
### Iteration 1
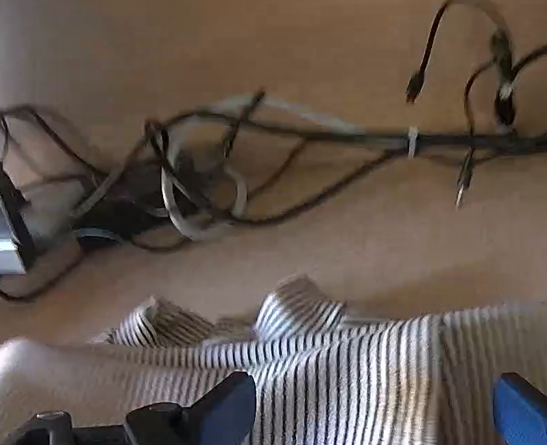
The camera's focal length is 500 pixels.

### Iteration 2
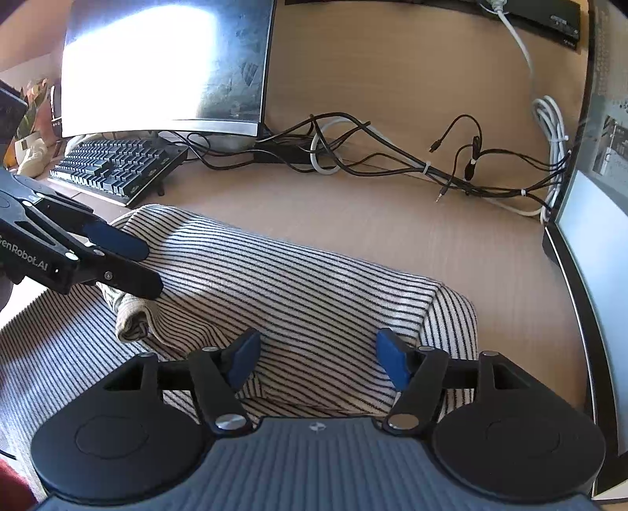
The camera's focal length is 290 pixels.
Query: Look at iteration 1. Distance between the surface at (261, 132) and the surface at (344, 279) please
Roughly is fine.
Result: 5in
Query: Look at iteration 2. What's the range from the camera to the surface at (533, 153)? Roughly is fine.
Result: 13in
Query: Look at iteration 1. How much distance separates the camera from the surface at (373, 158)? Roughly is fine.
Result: 14in
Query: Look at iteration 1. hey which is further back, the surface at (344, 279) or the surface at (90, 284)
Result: the surface at (90, 284)
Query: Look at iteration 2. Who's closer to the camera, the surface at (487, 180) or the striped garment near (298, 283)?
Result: the striped garment near (298, 283)
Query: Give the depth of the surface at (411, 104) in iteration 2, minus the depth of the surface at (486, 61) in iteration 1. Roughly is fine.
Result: 3in
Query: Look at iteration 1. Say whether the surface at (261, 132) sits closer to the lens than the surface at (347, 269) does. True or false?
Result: false
